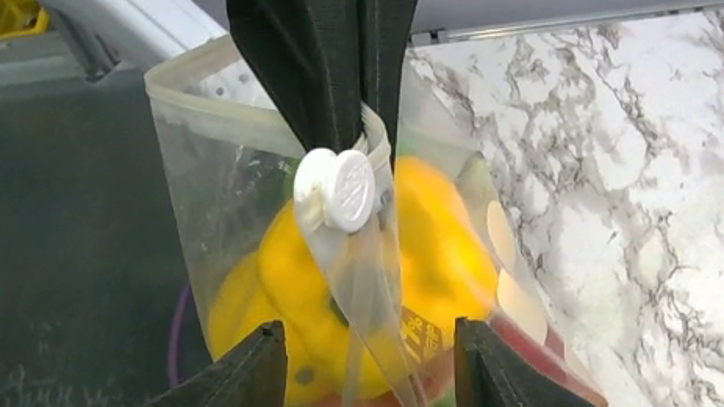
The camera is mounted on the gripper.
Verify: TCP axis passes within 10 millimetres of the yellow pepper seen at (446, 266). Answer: no
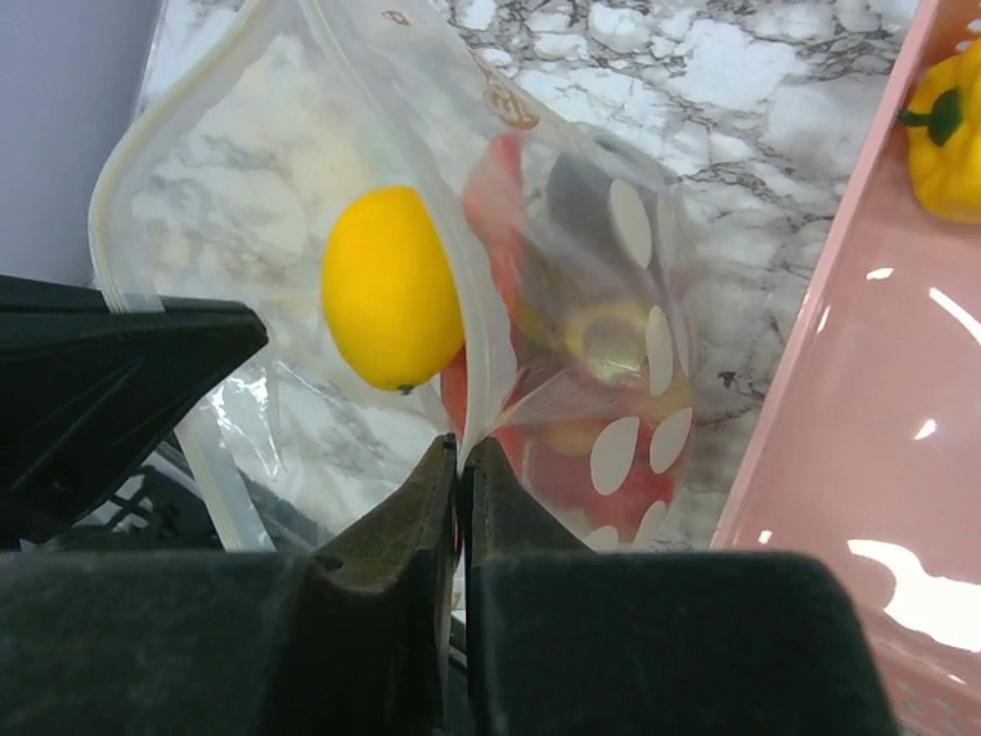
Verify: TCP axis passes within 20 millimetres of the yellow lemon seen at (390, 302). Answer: no
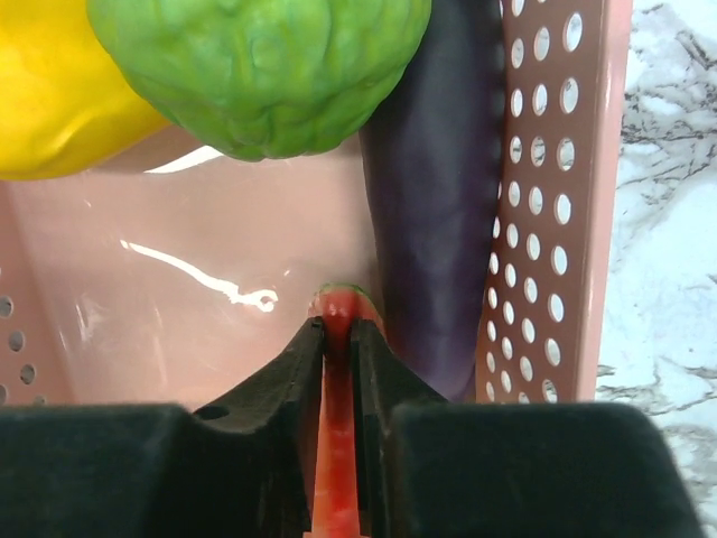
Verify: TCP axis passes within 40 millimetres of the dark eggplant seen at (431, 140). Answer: no
